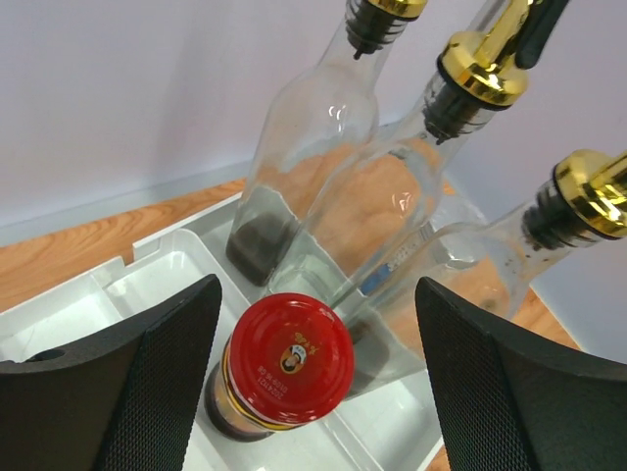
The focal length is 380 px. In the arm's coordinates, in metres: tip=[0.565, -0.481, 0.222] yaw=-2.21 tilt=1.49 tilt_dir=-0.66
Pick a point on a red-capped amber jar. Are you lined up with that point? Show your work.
Red-capped amber jar: at (281, 375)
Spot straight below the gripper: (281, 340)
Offset right in the picture ≈ 0.002 m
Offset up in the picture ≈ -0.016 m
Picture right, in the arm's axes = (cos(yaw), sin(yaw)) = (cos(-2.21), sin(-2.21)) = (-0.597, -0.803)
Picture up, in the arm's axes = (-sin(yaw), cos(yaw)) = (0.803, -0.597)
Move = offset right * picture right + offset up * picture up = 0.002 * (-0.597, -0.803) + (-0.016) * (0.803, -0.597) = (-0.014, 0.008) m
Goal = tip + move = (0.565, -0.481) + (-0.014, 0.008) = (0.551, -0.473) m
Length of the move = sqrt((-0.014)^2 + 0.008^2) = 0.016 m
Lined up (within 0.02 m)? 0.016 < 0.02, so yes
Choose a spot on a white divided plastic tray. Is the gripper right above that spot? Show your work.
White divided plastic tray: at (386, 429)
Spot straight below the gripper: (281, 340)
Offset right in the picture ≈ 0.131 m
Offset up in the picture ≈ -0.011 m
Picture right, in the arm's axes = (cos(yaw), sin(yaw)) = (cos(-2.21), sin(-2.21)) = (-0.597, -0.803)
Picture up, in the arm's axes = (-sin(yaw), cos(yaw)) = (0.803, -0.597)
Move = offset right * picture right + offset up * picture up = 0.131 * (-0.597, -0.803) + (-0.011) * (0.803, -0.597) = (-0.087, -0.099) m
Goal = tip + move = (0.565, -0.481) + (-0.087, -0.099) = (0.478, -0.580) m
Length of the move = sqrt((-0.087)^2 + (-0.099)^2) = 0.132 m
Lined up (within 0.02 m)? 0.132 >= 0.02, so no
